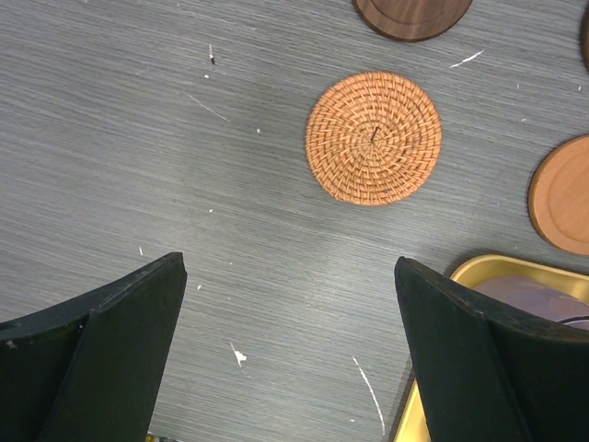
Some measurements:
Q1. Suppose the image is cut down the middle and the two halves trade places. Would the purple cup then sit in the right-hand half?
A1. No

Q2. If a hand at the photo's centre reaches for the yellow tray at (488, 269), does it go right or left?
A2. Right

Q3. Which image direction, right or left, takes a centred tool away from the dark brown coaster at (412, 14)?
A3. Left

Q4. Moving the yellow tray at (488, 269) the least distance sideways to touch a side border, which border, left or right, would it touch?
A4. Right

